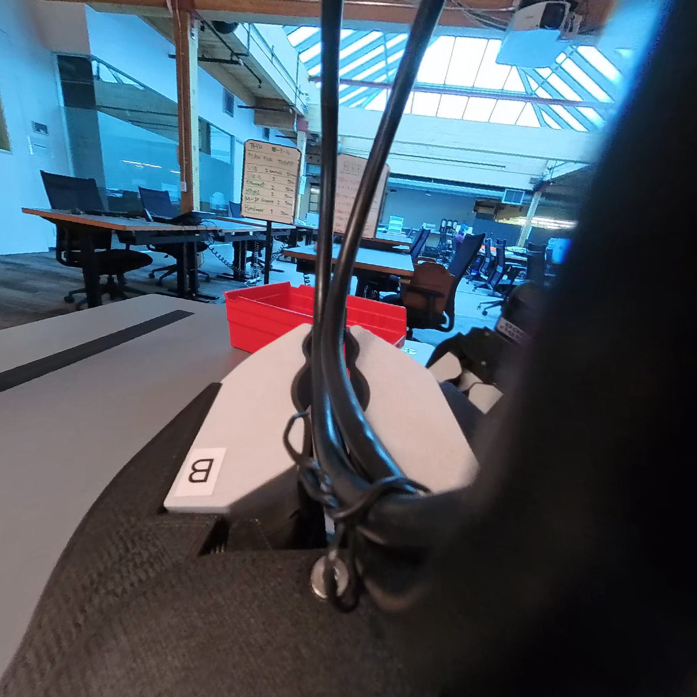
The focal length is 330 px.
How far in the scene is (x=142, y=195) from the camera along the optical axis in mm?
3461

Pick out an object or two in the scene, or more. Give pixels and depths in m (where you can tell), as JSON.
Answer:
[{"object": "table", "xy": [29, 427], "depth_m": 0.325}, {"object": "bundled black cord", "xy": [337, 385]}, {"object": "red bin", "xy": [281, 313], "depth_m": 0.522}]

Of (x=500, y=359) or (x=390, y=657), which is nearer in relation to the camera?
(x=390, y=657)

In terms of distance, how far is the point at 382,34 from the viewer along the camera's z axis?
5.029 meters

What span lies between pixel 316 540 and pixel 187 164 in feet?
16.898

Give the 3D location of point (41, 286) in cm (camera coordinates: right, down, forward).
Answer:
(-290.3, -57.1, 294.8)

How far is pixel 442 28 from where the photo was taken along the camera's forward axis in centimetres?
336.7

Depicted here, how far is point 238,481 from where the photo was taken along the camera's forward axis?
6.6 centimetres

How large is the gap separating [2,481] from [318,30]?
6.801 metres

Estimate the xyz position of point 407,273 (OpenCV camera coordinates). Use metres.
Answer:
(0.311, -0.393, 1.772)

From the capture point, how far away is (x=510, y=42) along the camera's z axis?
9.640 ft

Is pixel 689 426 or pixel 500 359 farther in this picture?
pixel 500 359

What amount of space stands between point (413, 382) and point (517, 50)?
4.229 metres

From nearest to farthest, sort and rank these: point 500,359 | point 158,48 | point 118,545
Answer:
1. point 118,545
2. point 500,359
3. point 158,48

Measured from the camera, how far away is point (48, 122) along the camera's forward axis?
4.127m

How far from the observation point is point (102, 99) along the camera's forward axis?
167.18 inches

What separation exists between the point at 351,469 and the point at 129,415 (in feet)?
1.301

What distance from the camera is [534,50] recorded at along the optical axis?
2995 millimetres
